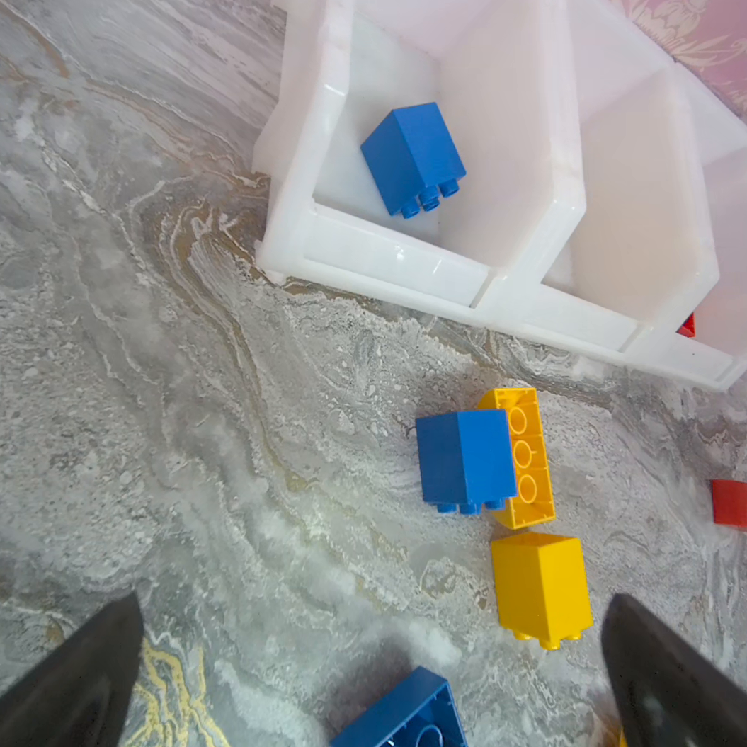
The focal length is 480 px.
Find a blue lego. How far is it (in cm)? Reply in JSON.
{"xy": [417, 169], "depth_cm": 22.8}
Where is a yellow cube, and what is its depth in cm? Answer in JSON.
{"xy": [535, 561], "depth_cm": 22.5}
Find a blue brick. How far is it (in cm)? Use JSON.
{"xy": [464, 440], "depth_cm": 21.3}
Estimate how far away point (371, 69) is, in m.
0.269
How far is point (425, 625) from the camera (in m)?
0.220
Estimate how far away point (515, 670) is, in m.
0.242
